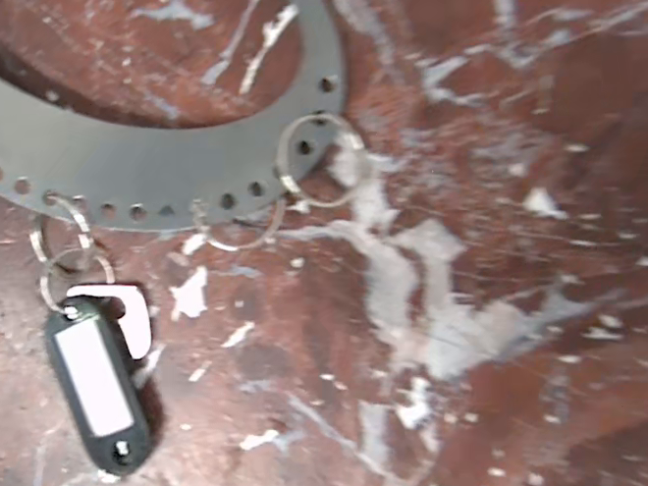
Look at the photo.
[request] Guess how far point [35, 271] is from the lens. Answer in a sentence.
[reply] I'd estimate 18.4 centimeters.
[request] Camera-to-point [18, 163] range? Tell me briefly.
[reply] Around 17.2 centimeters.
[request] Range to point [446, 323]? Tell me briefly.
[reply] Looks like 17.6 centimeters.
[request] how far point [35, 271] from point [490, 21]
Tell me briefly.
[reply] Straight line: 13.8 centimeters.
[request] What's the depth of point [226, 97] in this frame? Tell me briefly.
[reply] About 17.7 centimeters.
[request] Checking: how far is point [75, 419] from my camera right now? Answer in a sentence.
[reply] I'd say 18.1 centimeters.
